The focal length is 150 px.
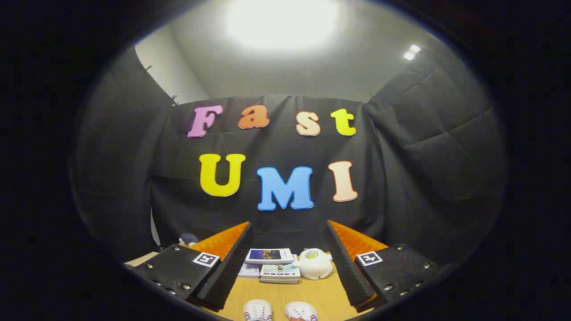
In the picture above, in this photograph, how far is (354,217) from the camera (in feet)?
2.877

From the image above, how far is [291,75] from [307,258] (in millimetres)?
2897

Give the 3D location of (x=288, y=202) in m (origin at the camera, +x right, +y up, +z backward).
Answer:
(-0.005, -0.274, -0.929)

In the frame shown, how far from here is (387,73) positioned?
171.6 centimetres

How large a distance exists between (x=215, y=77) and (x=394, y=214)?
347.1cm

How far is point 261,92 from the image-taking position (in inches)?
103.30

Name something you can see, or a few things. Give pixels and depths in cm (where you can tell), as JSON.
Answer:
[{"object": "wooden table", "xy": [276, 294]}, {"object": "small dark plush toy", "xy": [188, 239], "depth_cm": 48.1}, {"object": "white plush duck", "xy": [314, 262], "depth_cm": 48.3}]

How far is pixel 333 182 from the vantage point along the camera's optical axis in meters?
0.974

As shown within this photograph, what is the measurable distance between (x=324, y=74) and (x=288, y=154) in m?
2.201

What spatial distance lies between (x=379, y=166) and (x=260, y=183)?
34.71 inches

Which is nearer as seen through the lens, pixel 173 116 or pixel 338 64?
pixel 173 116

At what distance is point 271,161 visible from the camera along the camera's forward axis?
39.64 inches

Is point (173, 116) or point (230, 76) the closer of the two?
point (173, 116)

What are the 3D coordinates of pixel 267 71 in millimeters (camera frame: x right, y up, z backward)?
(-397, 1961, -2085)

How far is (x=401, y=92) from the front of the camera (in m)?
0.779

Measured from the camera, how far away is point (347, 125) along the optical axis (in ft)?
3.756

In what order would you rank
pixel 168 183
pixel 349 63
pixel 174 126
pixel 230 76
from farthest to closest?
pixel 230 76 > pixel 349 63 > pixel 174 126 > pixel 168 183

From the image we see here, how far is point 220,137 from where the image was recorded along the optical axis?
1.042 meters
